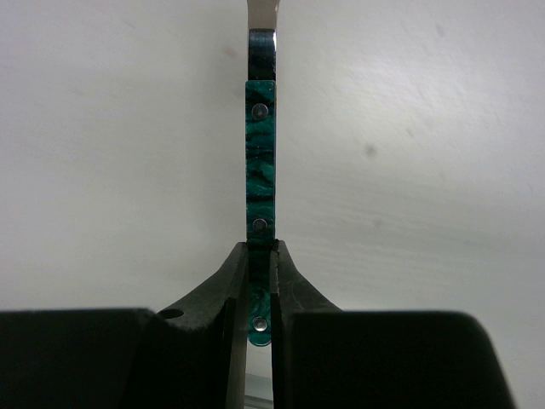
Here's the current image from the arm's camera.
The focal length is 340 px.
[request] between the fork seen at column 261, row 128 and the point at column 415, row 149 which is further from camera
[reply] point at column 415, row 149
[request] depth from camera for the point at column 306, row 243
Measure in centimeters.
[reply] 22.1
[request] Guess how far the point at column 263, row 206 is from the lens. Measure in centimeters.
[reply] 12.8
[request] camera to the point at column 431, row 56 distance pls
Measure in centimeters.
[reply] 20.8
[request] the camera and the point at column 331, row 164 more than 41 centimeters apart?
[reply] No.
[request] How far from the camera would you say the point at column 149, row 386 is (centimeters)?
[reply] 3.0
